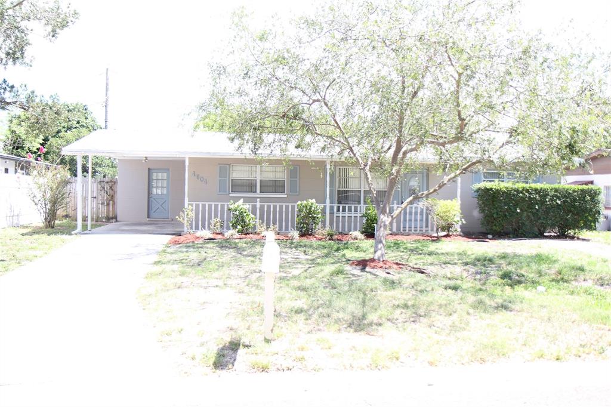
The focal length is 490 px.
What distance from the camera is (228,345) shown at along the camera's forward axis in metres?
5.19

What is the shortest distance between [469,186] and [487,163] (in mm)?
7326

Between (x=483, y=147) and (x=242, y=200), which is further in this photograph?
(x=242, y=200)

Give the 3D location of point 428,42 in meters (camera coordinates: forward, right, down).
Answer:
(7.79, 1.94, -2.56)

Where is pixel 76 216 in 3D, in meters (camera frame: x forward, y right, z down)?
(19.45, -9.08, 0.53)

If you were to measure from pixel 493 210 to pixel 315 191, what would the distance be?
221 inches

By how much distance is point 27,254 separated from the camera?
10.7 metres

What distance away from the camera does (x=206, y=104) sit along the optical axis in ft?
34.7

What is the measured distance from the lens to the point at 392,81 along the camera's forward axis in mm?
8188

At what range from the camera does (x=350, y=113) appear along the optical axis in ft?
29.0

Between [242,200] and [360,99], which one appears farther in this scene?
[242,200]

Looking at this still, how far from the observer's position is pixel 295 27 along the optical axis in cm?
928

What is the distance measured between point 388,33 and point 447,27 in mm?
927

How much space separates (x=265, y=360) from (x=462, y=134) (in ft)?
18.8

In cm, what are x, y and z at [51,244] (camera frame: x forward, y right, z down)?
(1220, -631, 101)

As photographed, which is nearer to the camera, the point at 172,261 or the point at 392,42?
the point at 392,42

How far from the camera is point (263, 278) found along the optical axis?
28.1 feet

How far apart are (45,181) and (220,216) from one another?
6.00 m

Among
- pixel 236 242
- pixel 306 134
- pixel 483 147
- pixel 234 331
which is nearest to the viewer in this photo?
pixel 234 331

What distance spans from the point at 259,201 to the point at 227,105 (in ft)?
16.8

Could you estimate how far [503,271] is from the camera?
30.8 ft

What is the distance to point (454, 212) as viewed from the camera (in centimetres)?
1468

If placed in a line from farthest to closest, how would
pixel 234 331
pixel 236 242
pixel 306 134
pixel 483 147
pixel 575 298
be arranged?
pixel 236 242, pixel 306 134, pixel 483 147, pixel 575 298, pixel 234 331
